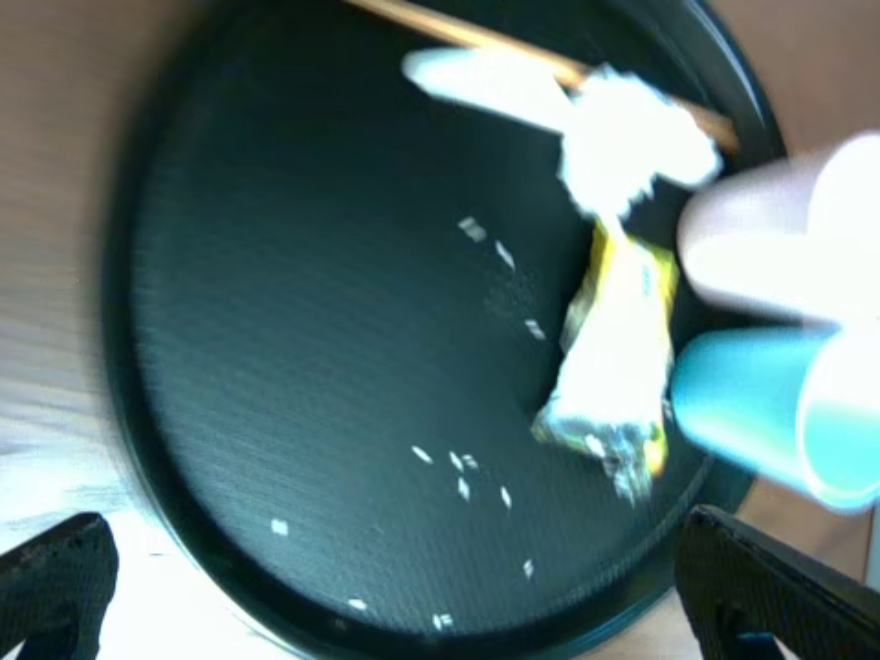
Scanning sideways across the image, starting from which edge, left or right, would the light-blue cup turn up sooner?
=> right
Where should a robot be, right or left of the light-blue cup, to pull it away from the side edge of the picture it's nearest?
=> left
